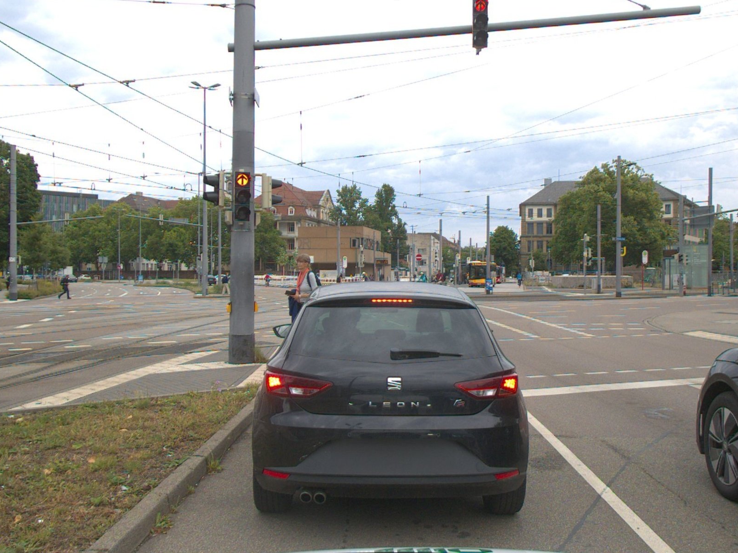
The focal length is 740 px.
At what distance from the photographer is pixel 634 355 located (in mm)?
15421

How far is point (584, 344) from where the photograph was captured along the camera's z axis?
1814cm

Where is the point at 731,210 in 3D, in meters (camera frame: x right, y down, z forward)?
(24.76, -4.32, 50.05)

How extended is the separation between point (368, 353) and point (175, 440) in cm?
284

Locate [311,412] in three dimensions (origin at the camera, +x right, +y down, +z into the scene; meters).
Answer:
(-0.32, 0.73, 4.21)

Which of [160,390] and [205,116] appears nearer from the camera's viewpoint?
[160,390]

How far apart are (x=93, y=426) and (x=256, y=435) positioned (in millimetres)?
1528

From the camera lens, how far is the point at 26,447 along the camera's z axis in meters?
6.35

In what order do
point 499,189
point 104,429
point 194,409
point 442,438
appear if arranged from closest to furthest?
1. point 442,438
2. point 104,429
3. point 194,409
4. point 499,189

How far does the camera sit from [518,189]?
36.1m

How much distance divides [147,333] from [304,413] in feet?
58.1

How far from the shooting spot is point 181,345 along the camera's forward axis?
17510 millimetres

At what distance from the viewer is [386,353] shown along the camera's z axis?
4.25m

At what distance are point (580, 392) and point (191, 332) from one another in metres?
13.9

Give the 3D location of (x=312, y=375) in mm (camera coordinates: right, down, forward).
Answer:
(-319, 530, 4196)

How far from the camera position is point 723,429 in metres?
5.39

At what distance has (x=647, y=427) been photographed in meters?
7.63

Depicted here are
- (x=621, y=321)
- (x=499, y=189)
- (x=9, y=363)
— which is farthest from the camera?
(x=499, y=189)

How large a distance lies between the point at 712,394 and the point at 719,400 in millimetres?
71

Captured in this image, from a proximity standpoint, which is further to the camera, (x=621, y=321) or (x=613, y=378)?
(x=621, y=321)

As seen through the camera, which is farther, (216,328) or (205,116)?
(205,116)

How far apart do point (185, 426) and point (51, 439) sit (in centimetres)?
115

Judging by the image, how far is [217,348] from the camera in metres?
15.7
